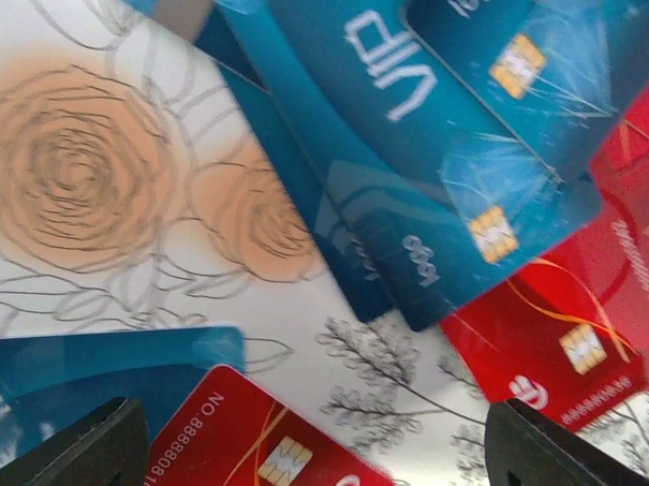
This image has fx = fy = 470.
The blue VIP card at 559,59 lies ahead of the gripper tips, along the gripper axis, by 36 mm.
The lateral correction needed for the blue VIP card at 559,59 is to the right.
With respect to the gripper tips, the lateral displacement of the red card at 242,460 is 17 mm to the left.
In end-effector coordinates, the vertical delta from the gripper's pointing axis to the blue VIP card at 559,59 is 68 mm up.
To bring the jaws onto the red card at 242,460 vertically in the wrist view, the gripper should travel 14 mm down.
